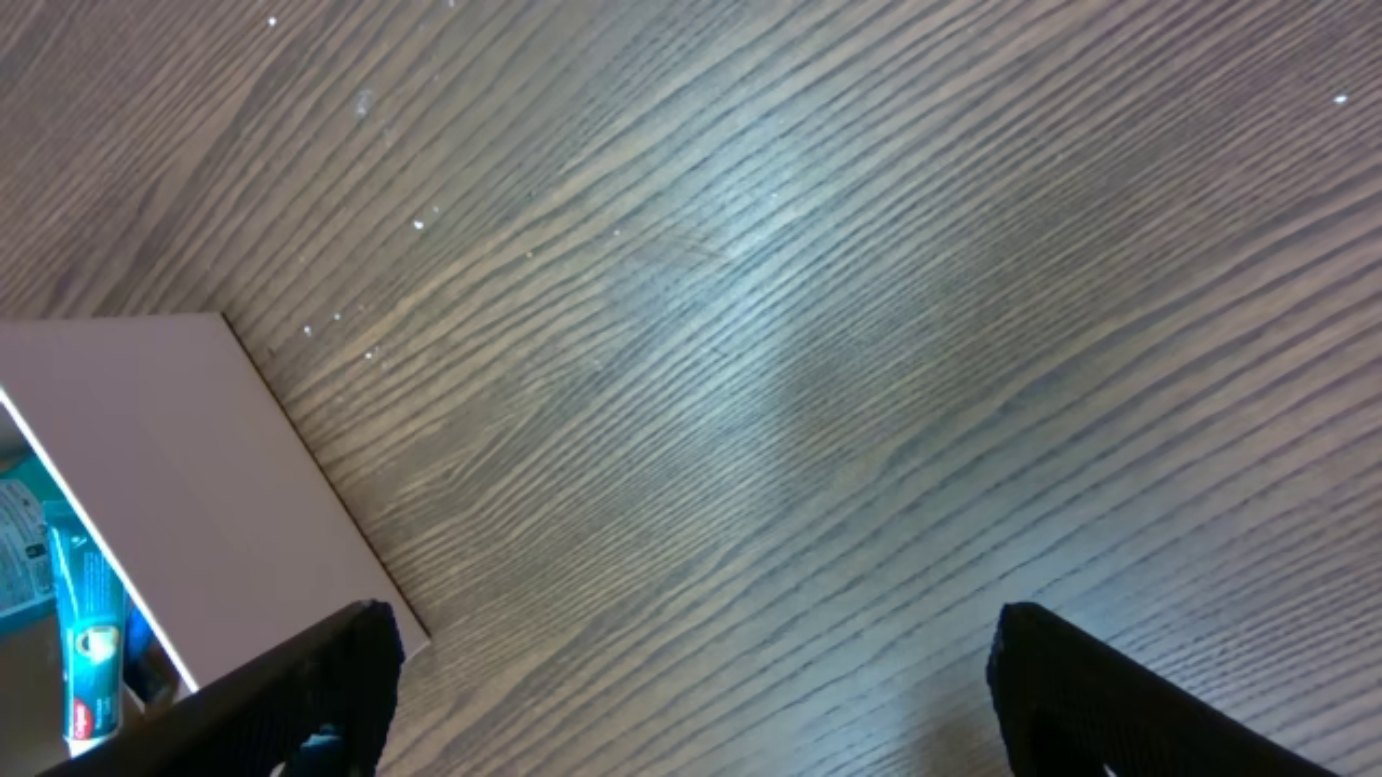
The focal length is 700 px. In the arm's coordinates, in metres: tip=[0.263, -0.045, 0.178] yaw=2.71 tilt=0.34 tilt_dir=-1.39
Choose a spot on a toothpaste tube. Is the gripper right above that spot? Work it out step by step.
Toothpaste tube: at (89, 590)
Spot straight below the gripper: (781, 403)
Offset right in the picture ≈ -0.300 m
Offset up in the picture ≈ -0.090 m
Picture right, in the arm's axes = (cos(yaw), sin(yaw)) = (cos(2.71), sin(2.71)) = (-0.908, 0.418)
Picture up, in the arm's axes = (-sin(yaw), cos(yaw)) = (-0.418, -0.908)
Move = offset right * picture right + offset up * picture up = -0.300 * (-0.908, 0.418) + (-0.090) * (-0.418, -0.908) = (0.310, -0.044) m
Target = tip + move = (0.263, -0.045) + (0.310, -0.044) = (0.573, -0.089) m
Length of the move = sqrt(0.310^2 + (-0.044)^2) = 0.313 m
Lined up (within 0.02 m)? 0.313 >= 0.02, so no
